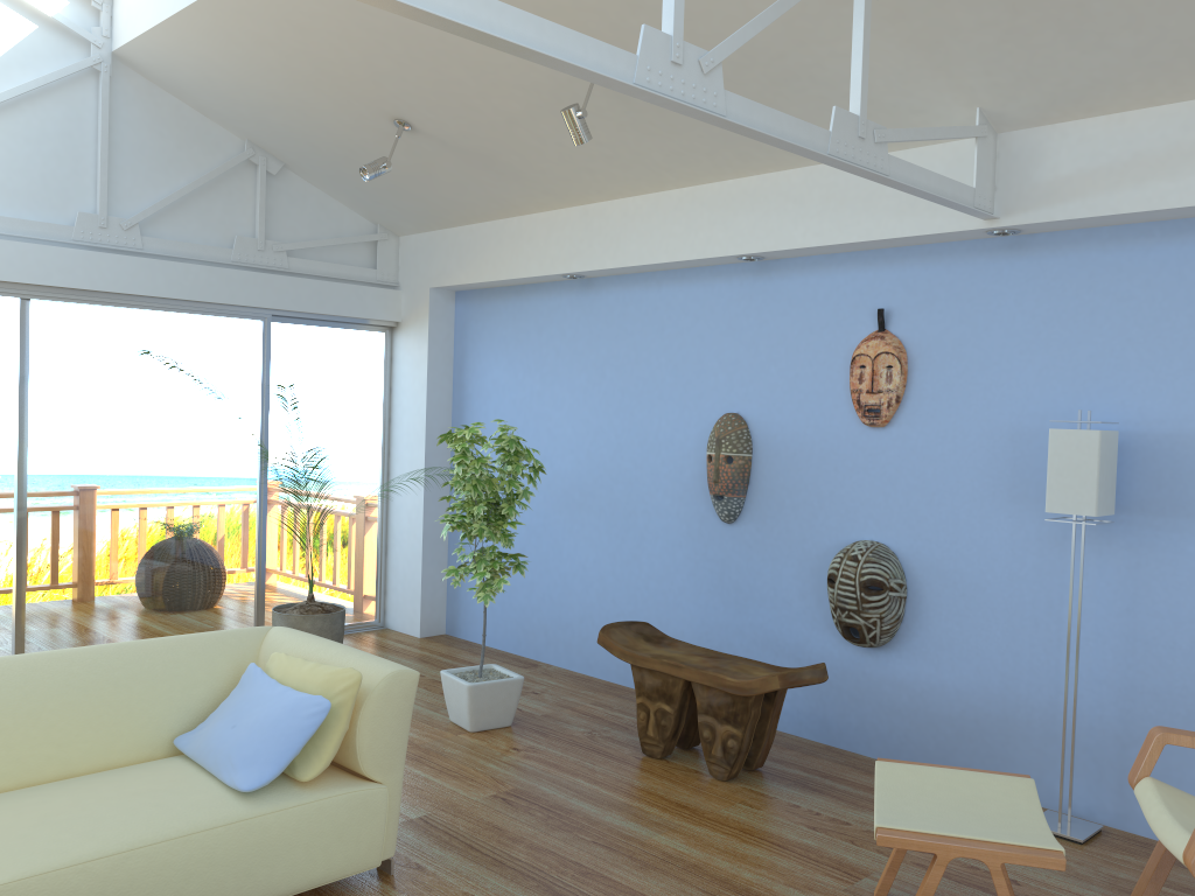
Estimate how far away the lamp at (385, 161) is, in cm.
518.5
